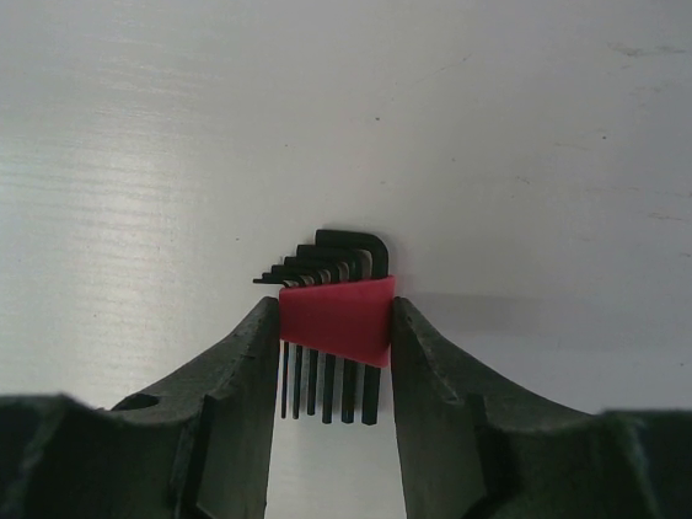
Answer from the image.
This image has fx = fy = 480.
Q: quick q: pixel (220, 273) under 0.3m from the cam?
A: yes
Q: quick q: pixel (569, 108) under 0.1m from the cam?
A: no
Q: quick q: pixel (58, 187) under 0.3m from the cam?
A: yes
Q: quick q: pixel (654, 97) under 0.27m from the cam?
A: yes
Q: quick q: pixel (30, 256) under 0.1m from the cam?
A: no
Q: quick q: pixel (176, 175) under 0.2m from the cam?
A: yes
